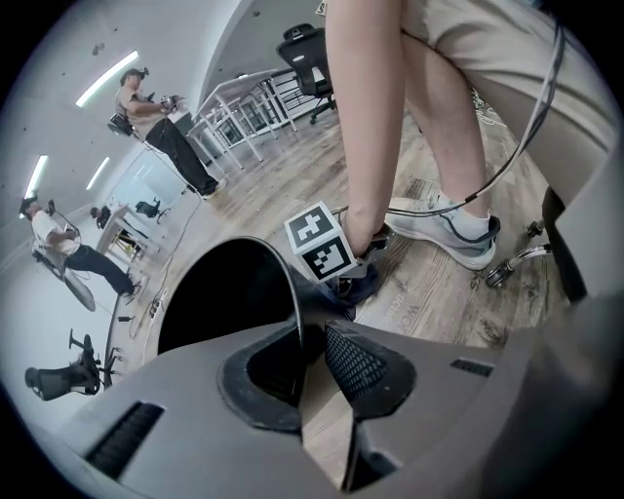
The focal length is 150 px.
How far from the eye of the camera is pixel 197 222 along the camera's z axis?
3.574 ft

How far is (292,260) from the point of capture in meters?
0.448

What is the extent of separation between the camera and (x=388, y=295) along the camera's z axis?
29.0 cm

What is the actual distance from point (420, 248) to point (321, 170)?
23.80 inches

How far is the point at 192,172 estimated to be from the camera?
3.373 ft

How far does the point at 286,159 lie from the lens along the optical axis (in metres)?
1.006

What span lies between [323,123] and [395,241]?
1734mm

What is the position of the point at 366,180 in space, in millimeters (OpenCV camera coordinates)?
(67, -86, 169)

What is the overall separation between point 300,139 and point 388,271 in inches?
56.62

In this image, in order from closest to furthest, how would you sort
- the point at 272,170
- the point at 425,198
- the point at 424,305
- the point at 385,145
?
the point at 385,145, the point at 424,305, the point at 425,198, the point at 272,170

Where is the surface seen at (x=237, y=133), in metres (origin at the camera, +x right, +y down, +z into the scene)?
(-2.175, -3.375, 3.333)

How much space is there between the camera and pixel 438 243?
0.928ft

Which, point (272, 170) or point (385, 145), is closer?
point (385, 145)

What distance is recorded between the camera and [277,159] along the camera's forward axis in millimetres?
1093

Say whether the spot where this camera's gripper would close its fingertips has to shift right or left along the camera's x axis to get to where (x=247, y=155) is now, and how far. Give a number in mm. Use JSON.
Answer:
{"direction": "left", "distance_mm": 951}

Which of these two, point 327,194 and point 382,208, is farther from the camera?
point 327,194

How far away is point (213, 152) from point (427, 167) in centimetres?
526.1

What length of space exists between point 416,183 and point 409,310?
1.386 feet

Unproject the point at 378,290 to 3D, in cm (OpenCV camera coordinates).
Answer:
(14.7, 9.2, 30.4)

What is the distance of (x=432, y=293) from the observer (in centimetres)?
25.2

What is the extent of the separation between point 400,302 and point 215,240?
0.882 m

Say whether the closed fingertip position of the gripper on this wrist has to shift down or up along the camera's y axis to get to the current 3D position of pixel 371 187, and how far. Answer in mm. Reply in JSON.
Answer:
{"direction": "up", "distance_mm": 132}

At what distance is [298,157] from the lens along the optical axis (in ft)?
3.055

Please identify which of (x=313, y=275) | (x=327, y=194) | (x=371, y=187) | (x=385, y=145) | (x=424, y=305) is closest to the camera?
(x=385, y=145)

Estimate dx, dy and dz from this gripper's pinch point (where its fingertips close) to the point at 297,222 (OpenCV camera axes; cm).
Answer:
(-2.8, -9.0, 9.1)

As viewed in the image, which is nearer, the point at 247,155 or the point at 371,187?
the point at 371,187

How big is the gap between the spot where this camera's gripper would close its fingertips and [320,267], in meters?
0.090
